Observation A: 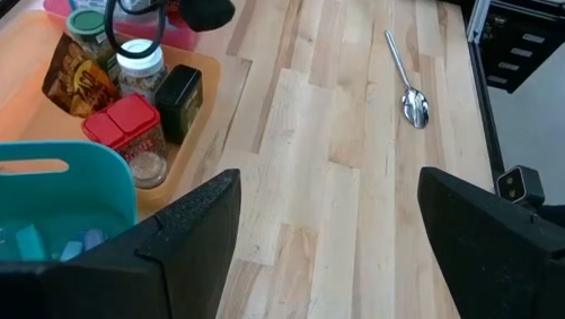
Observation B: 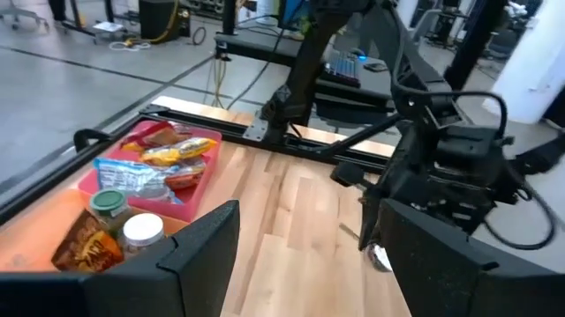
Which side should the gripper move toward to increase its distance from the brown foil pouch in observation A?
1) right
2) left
1)
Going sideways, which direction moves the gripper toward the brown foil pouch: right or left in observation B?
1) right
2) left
2)
